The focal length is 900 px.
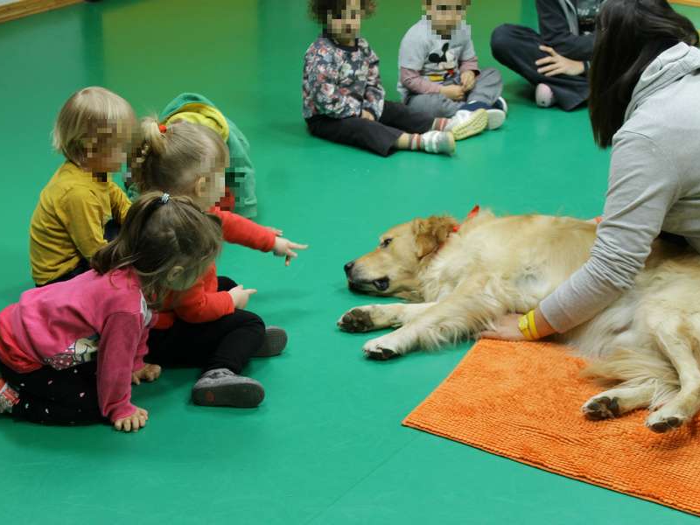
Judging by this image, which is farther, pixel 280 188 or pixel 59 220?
pixel 280 188

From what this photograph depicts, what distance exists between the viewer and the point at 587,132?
5453mm

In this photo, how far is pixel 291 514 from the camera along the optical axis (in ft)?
7.81

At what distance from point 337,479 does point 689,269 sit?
133 cm

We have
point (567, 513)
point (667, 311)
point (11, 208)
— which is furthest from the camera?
point (11, 208)

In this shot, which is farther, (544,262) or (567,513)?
(544,262)

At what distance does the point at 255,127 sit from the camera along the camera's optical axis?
5535 mm

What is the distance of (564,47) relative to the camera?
6.09 m

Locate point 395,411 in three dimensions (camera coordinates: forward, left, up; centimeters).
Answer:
(285, -14, -47)

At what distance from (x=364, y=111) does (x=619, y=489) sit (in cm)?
339

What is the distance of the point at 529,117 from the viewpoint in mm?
5786

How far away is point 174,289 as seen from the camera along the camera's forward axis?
276 centimetres

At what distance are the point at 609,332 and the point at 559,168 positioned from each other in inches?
79.3

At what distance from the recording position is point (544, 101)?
594cm

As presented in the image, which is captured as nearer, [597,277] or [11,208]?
[597,277]

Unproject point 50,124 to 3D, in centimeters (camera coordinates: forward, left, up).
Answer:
(539, 180, 83)

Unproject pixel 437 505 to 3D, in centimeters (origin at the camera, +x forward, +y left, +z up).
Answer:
(242, -24, -65)

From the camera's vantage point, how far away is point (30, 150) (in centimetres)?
498

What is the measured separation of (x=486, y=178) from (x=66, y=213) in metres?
2.36

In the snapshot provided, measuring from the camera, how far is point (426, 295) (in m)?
3.61

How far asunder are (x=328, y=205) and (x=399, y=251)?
2.86 ft

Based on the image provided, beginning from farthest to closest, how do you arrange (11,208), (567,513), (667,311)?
(11,208), (667,311), (567,513)

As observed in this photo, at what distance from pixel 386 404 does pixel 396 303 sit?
0.80 metres
